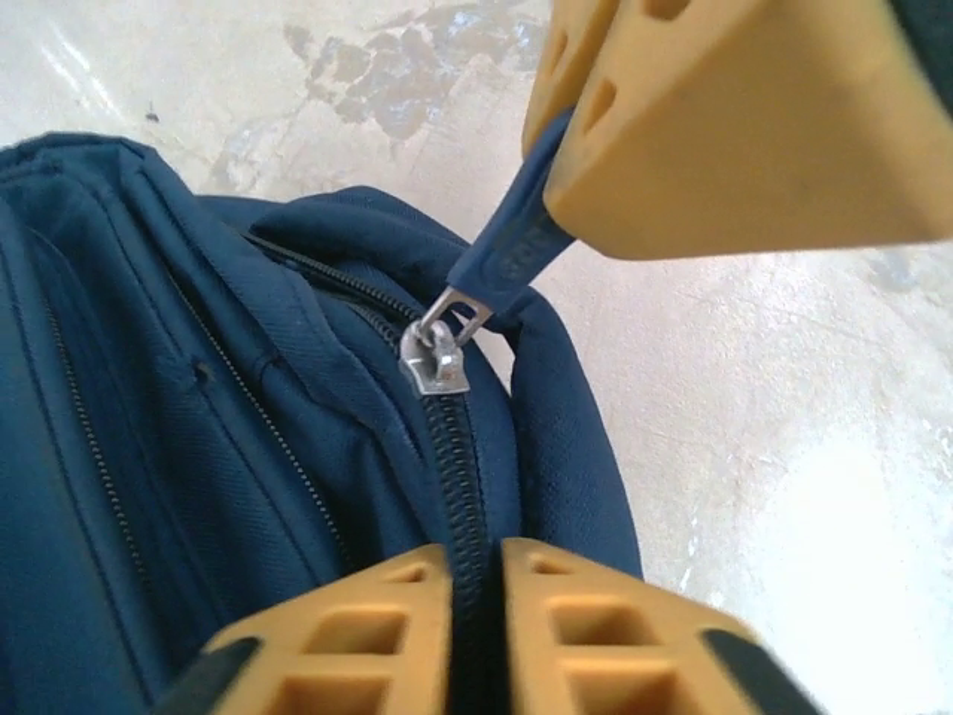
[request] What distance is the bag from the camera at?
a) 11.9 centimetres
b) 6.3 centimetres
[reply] a)
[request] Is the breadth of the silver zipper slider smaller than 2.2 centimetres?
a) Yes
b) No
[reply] a)
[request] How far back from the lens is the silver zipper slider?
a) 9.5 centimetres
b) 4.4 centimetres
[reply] a)
